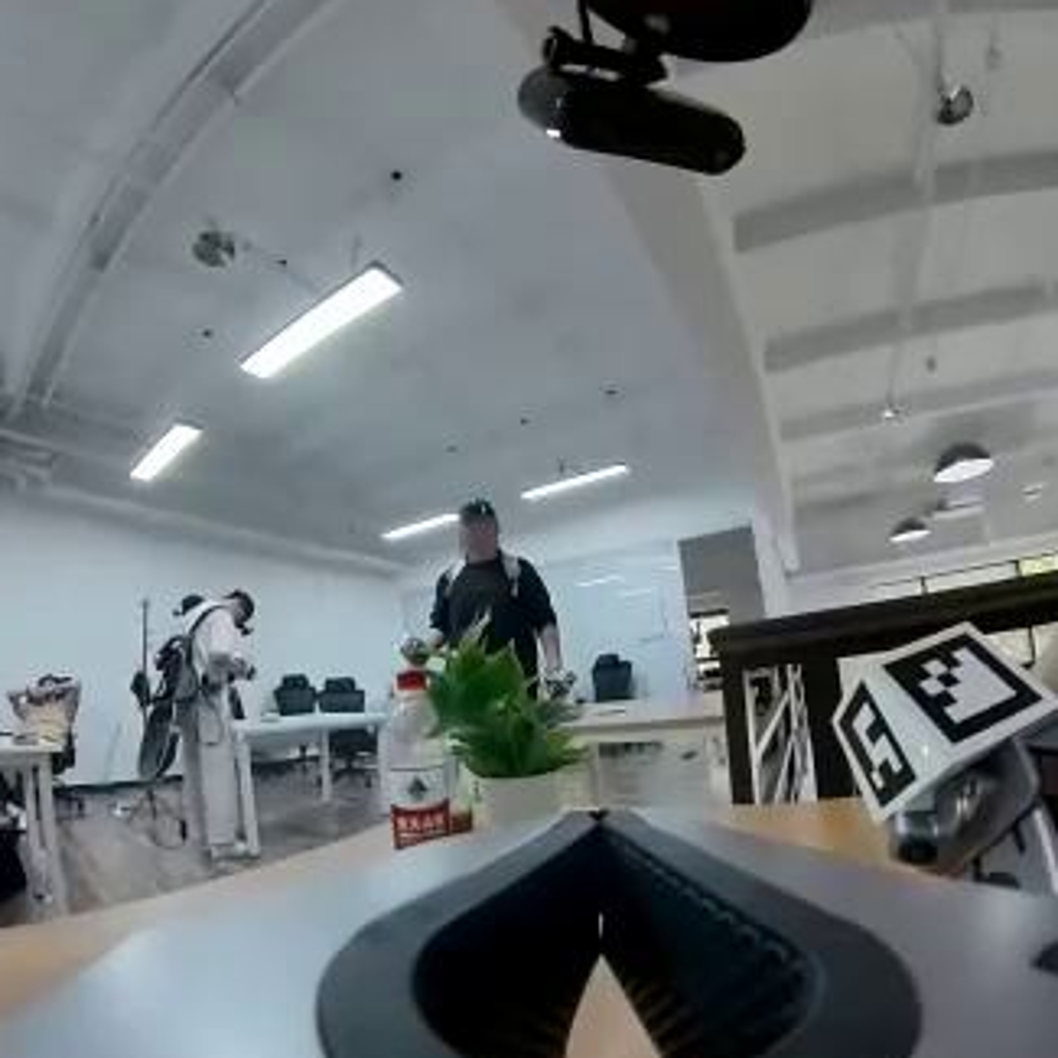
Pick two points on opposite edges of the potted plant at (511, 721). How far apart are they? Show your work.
Physical span ≈ 12.8 cm
Edge pixels: (454, 752), (549, 701)
Span in the image = √((549 − 454)² + (752 − 701)²) = 108 px
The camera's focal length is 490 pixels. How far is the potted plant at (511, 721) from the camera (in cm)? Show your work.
Distance = focal length × physical span / span in the image = 490 × 12.8 / 108 = 58.1 cm
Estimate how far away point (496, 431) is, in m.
5.377
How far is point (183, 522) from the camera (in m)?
4.371
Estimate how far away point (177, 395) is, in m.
3.621
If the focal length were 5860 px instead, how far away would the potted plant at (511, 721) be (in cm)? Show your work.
Distance = focal length × physical span / span in the image = 5860 × 12.8 / 108 = 694.5 cm
